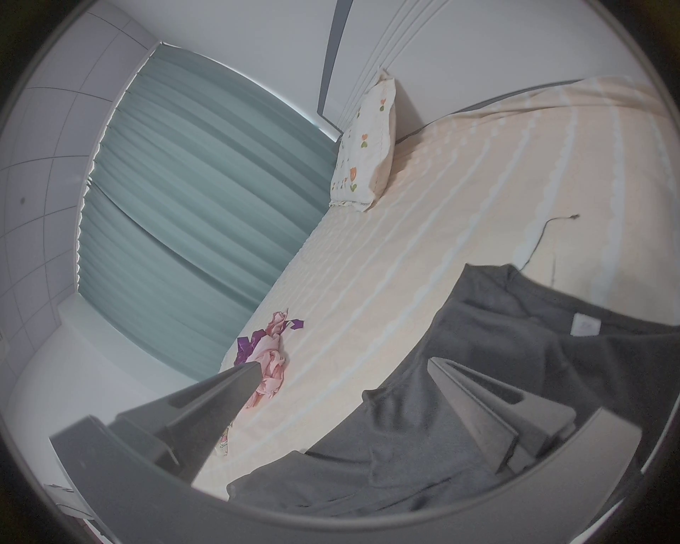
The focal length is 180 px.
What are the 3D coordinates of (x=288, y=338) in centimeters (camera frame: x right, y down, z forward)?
(-13.4, 17.6, 45.8)

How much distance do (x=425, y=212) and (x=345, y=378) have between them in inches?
11.26

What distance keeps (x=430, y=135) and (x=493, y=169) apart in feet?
1.125

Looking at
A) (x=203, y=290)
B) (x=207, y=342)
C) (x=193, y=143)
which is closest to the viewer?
(x=193, y=143)

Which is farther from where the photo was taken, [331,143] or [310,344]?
[331,143]

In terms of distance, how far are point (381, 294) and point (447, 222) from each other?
5.51 inches

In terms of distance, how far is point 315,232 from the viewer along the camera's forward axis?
3.423ft

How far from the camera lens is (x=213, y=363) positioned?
1.733 meters

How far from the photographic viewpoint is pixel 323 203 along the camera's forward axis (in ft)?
4.783

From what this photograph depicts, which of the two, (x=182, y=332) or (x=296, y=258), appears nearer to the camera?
(x=296, y=258)

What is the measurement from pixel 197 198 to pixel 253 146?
0.618m

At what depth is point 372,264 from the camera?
1.099 ft

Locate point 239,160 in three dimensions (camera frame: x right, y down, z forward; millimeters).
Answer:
(-777, -863, 1179)

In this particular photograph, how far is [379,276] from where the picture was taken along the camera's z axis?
295mm

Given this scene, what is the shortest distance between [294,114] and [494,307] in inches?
66.25

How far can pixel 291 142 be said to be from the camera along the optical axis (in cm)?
122.3

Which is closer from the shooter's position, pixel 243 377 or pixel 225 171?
pixel 243 377

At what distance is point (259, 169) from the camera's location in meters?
1.242

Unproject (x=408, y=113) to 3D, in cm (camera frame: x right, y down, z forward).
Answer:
(23.2, -52.7, 47.2)

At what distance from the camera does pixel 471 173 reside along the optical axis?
0.767 feet

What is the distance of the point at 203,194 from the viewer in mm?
1205

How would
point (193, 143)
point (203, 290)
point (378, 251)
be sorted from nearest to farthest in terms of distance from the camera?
point (378, 251), point (193, 143), point (203, 290)

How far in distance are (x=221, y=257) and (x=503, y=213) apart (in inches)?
69.04
